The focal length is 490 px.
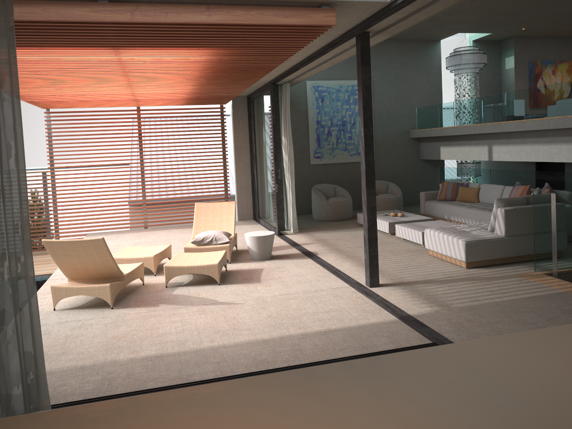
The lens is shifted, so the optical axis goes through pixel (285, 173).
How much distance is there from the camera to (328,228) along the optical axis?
1005 centimetres

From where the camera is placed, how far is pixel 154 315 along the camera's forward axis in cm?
520

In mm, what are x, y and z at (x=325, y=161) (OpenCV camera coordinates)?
(994, -283, 12285)

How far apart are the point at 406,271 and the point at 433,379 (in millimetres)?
4963

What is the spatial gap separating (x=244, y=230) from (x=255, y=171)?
1.54 metres

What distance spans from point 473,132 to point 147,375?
8.50 meters

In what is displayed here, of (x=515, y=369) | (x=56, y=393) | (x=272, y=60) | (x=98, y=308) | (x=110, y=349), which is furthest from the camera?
(x=272, y=60)

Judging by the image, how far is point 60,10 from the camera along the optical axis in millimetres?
3878

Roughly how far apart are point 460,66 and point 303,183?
5.03m

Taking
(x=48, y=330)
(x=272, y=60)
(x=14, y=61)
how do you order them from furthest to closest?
1. (x=272, y=60)
2. (x=48, y=330)
3. (x=14, y=61)

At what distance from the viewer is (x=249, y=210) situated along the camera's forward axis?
11.9m

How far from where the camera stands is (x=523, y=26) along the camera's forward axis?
38.8 ft

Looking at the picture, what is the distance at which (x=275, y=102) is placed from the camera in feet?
32.3

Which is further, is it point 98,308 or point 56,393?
point 98,308

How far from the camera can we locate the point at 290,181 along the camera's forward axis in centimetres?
969

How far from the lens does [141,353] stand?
13.8ft

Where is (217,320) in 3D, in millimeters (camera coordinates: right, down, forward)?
(-687, 1478, 4954)

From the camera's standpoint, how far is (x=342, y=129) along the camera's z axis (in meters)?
12.4

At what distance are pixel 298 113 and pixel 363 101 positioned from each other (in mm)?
6508

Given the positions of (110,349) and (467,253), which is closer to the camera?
(110,349)

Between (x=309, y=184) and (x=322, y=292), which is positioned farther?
(x=309, y=184)

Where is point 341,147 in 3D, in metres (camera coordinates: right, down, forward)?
(1.39, -0.63, 12.37)

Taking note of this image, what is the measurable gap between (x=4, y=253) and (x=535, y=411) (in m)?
3.01
